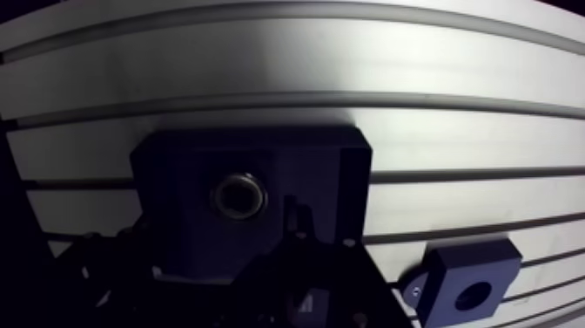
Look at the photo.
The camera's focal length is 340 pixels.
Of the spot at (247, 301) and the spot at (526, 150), the spot at (247, 301) is higher.
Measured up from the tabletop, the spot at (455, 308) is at 2.6 cm.
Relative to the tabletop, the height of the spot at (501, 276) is 2.5 cm.
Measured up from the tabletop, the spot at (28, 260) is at 2.2 cm.
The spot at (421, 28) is 0.0 cm above the tabletop.
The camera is 17.9 cm above the tabletop.
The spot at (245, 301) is 11.7 cm above the tabletop.
